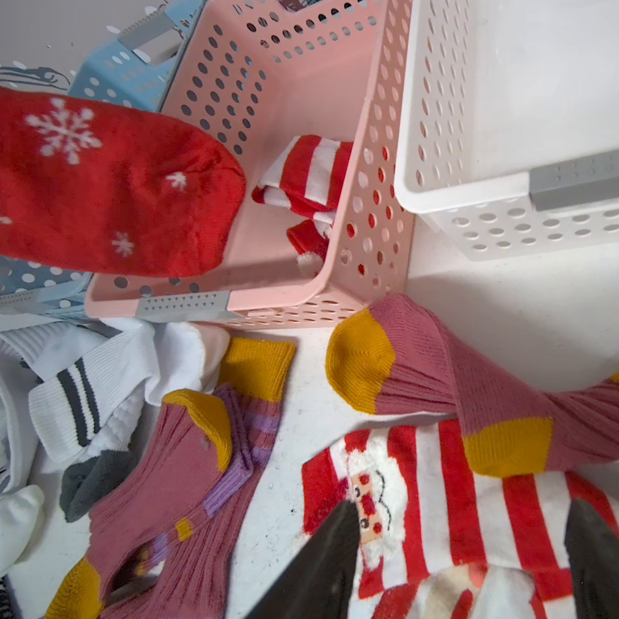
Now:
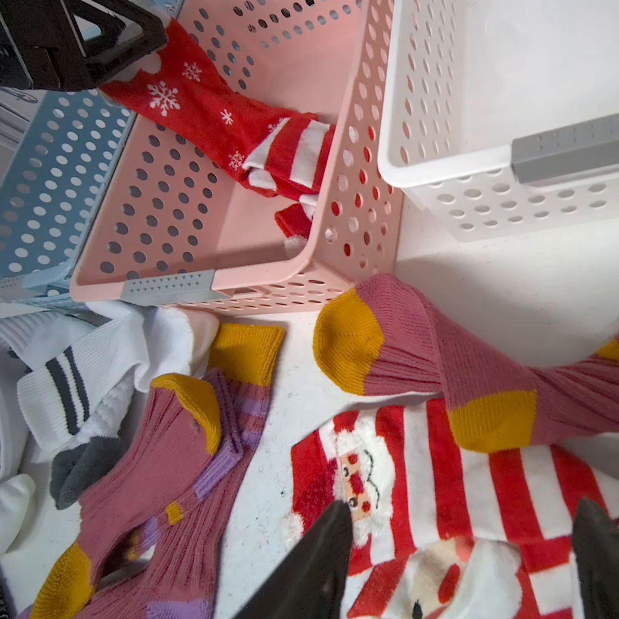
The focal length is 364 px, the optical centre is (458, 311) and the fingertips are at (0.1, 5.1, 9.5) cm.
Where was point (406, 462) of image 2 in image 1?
[419, 485]
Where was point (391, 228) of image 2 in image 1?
[403, 246]
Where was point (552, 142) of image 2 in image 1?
[571, 173]
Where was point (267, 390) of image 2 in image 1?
[277, 406]
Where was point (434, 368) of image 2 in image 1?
[447, 389]
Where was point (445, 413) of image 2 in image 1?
[458, 436]
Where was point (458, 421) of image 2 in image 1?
[472, 447]
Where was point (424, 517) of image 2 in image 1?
[437, 542]
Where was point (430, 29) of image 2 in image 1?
[443, 51]
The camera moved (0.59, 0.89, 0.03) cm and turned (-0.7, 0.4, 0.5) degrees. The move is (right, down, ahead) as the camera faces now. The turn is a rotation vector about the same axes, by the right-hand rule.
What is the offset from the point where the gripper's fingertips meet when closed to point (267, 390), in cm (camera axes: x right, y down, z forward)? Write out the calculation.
Same point in image 1: (277, 406)
Lens distortion: small
Without the rotation = (277, 406) rotated by (0.7, -0.4, -0.5) degrees = (275, 403)
Shift in y = 403 - 390 = 13 px
Pixels from centre = 403 - 311 = 92 px
Depth = (focal length * move down - pixels from centre * move ahead) / shift = (364 * 0.89 - 92 * 0.03) / 13 = (323.96 - 2.76) / 13 = 321.2 / 13 = 24.7 cm
Right of the camera ≈ -13.0 cm
Down from the camera ≈ 5.0 cm
From the fingertips = (right, down, depth) - fingertips = (-13.0, 5.0, 24.7) - (0.1, 5.1, 9.5) = (-13.1, -0.1, 15.2) cm
Between the fingers? no
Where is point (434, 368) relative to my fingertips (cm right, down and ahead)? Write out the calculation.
Same point in image 1: (447, 389)
Lens distortion: small
Without the rotation = (447, 389) rotated by (0.7, -0.4, -0.5) degrees = (445, 384)
Shift in y = 384 - 368 = 16 px
Pixels from centre = 384 - 311 = 73 px
Depth = (focal length * move down - pixels from centre * move ahead) / shift = (364 * 0.89 - 73 * 0.03) / 16 = (323.96 - 2.19) / 16 = 321.77 / 16 = 20.1 cm
Right of the camera ≈ -1.3 cm
Down from the camera ≈ 2.9 cm
From the fingertips = (right, down, depth) - fingertips = (-1.3, 2.9, 20.1) - (0.1, 5.1, 9.5) = (-1.4, -2.2, 10.6) cm
Between the fingers? no
